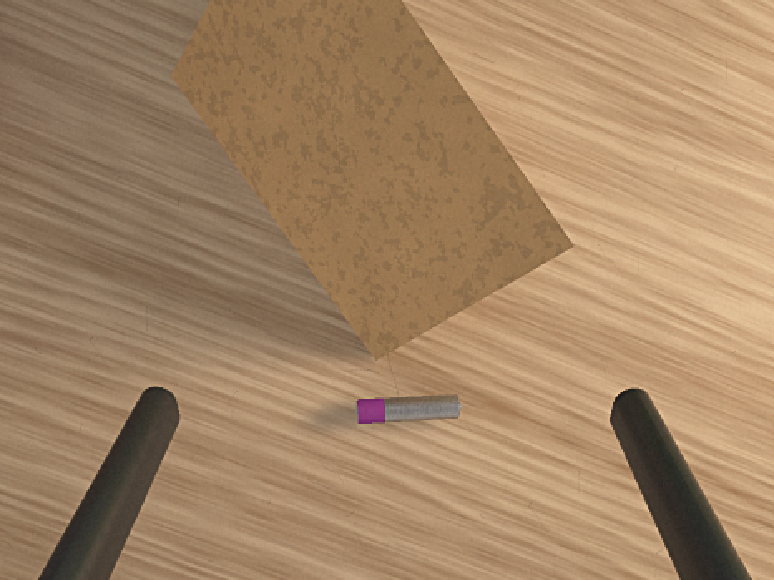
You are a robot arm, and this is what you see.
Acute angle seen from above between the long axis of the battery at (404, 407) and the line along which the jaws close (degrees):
2°
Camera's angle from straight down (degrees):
6°
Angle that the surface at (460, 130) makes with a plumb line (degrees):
40°
